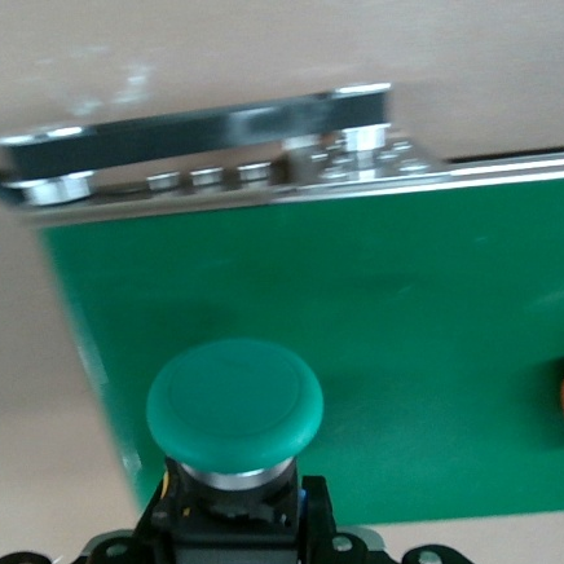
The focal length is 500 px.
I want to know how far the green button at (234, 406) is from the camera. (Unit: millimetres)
Approximately 125mm.

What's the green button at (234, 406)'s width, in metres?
Approximately 0.044m.

